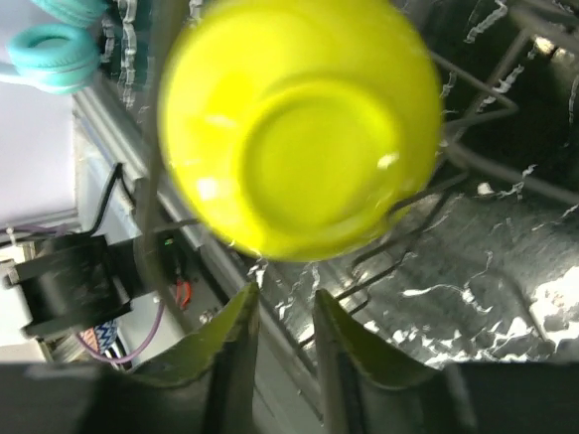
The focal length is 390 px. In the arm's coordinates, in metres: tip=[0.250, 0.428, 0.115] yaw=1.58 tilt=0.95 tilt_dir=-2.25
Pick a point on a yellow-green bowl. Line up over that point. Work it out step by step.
Yellow-green bowl: pixel (300, 104)
Where the gripper would land: (420, 235)
Error right in the picture: about 0.022 m, ignoring height (the point only appears left of the landing spot because of the viewpoint)
Error up in the picture: about 0.068 m
Picture right, in the arm's axes = (cos(yaw), sin(yaw)) = (cos(1.58), sin(1.58)) = (-0.009, 1.000)
Picture up, in the arm's axes = (-sin(yaw), cos(yaw)) = (-1.000, -0.009)
Move = error right * picture right + error up * picture up = 0.022 * (-0.009, 1.000) + 0.068 * (-1.000, -0.009) = (-0.068, 0.021) m
Target = tip + move = (0.250, 0.428) + (-0.068, 0.021) = (0.182, 0.449) m
Length of the move = sqrt((-0.068)^2 + 0.021^2) = 0.071 m
Lined up to begin with (within 0.02 m)? 0.071 >= 0.02, so no
